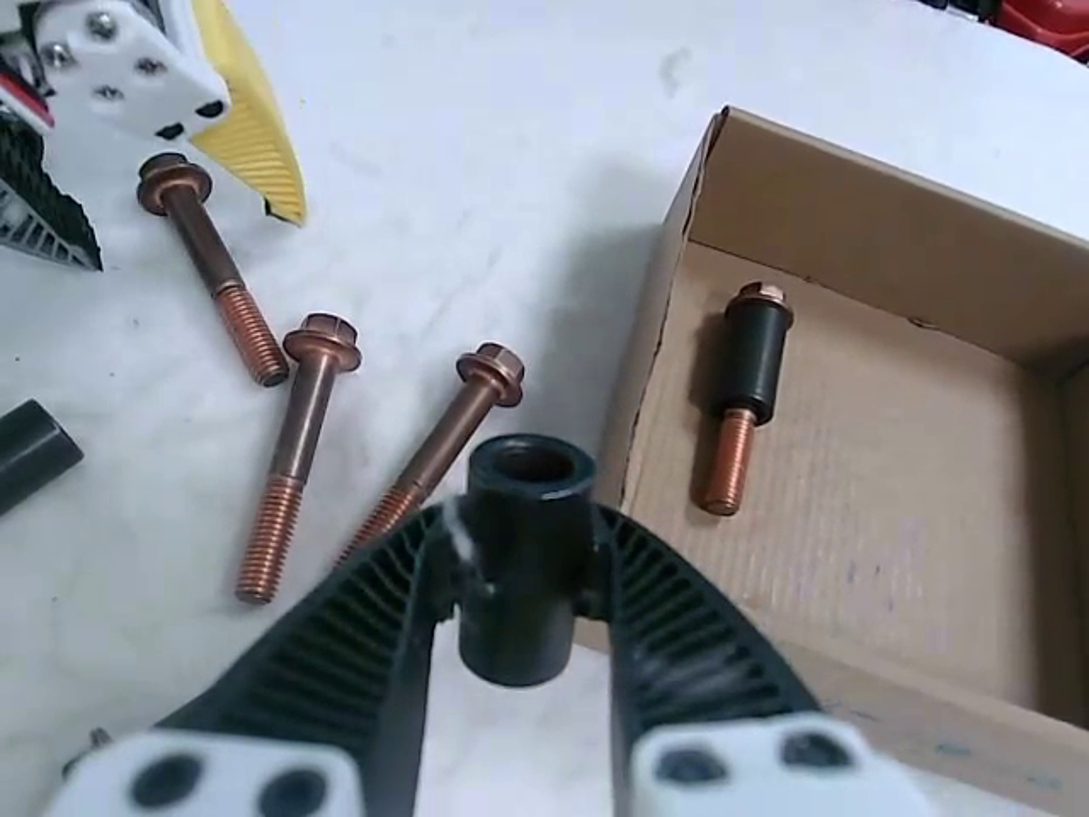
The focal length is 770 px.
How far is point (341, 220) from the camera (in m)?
0.26
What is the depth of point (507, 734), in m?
0.19
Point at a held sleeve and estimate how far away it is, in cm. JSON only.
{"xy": [530, 494], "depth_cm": 11.3}
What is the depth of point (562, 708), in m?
0.20
